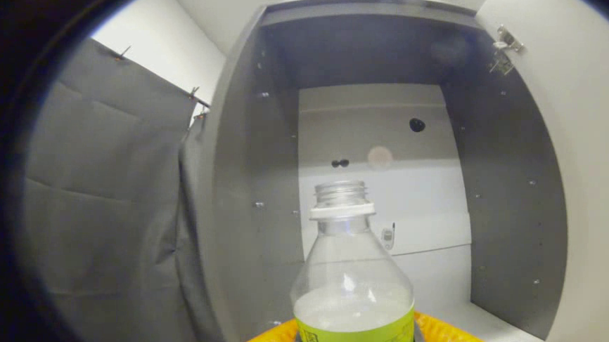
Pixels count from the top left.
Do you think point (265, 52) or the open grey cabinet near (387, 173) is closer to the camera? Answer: Point (265, 52).
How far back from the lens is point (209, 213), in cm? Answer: Approximately 18.2 centimetres.
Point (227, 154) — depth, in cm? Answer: Approximately 22.0 centimetres.
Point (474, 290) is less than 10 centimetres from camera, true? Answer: No.
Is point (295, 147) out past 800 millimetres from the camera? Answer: No.
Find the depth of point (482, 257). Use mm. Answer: Approximately 322 millimetres.
